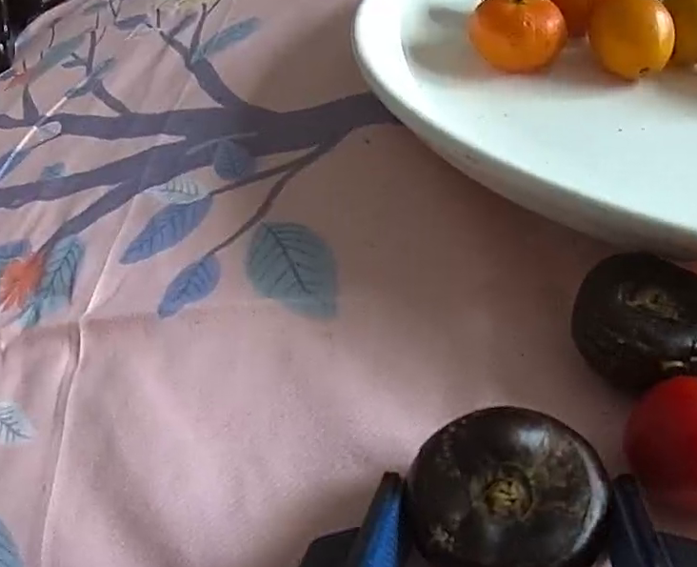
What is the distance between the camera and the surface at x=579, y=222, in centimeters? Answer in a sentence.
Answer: Measured from the camera, the surface at x=579, y=222 is 14.0cm away.
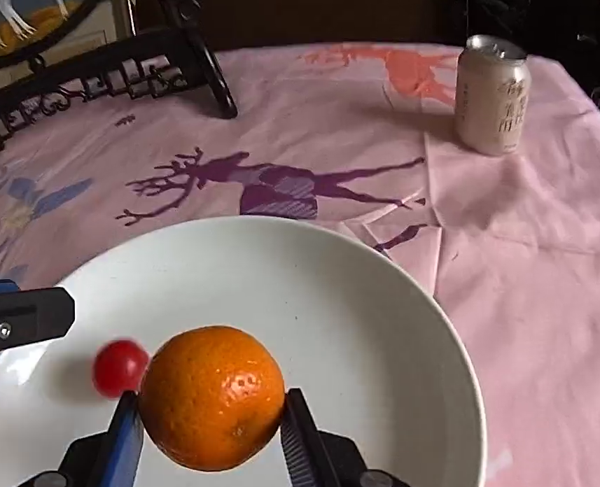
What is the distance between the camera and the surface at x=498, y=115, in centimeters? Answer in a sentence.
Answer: Measured from the camera, the surface at x=498, y=115 is 31.7cm away.
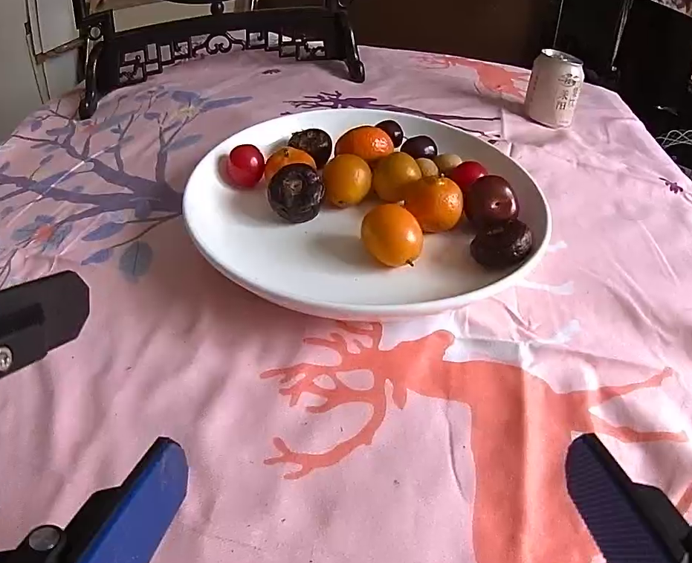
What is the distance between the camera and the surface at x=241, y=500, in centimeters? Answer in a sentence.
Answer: Measured from the camera, the surface at x=241, y=500 is 18.3cm away.
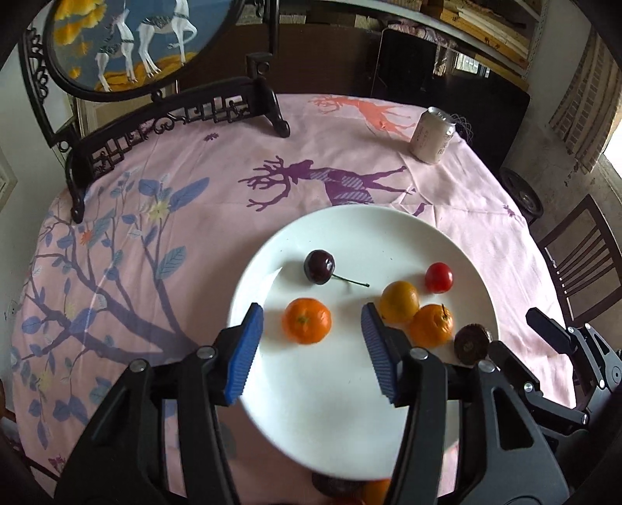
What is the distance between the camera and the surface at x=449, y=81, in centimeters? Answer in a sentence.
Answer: Measured from the camera, the surface at x=449, y=81 is 159.6cm away.
